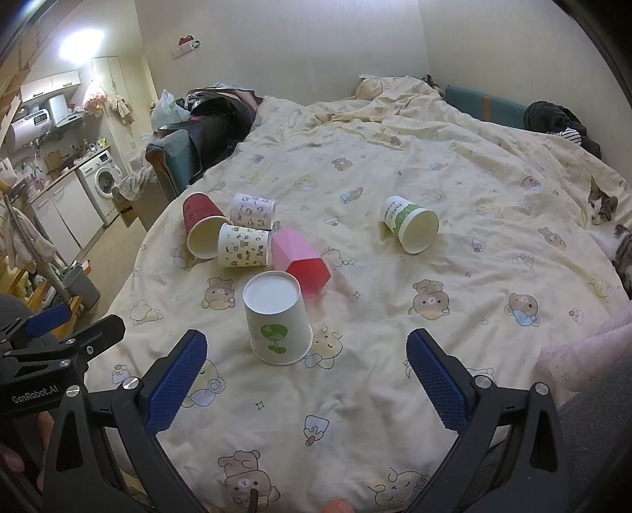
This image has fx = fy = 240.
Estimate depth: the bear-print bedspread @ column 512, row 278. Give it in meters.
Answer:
0.252
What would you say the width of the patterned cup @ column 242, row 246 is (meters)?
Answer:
0.075
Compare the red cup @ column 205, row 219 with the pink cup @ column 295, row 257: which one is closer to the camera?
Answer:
pink cup
